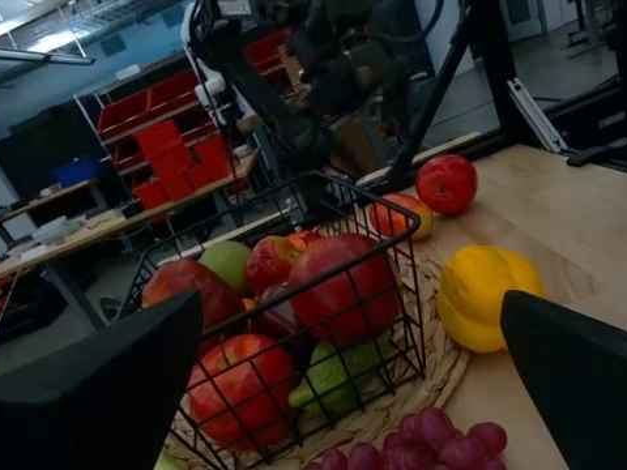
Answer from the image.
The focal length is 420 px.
For the jaws to reach the dark-red fruit at [490, 432], they need to travel 8 centimetres right, 13 centimetres down and 9 centimetres forward.
In the wrist camera image, the vertical offset of the basket at [374, 371] from the gripper's pointing line is 15 centimetres down.
From the lens, the basket at [374, 371] is about 33 centimetres away.
To grasp the basket at [374, 371], the jaws have to slide right.
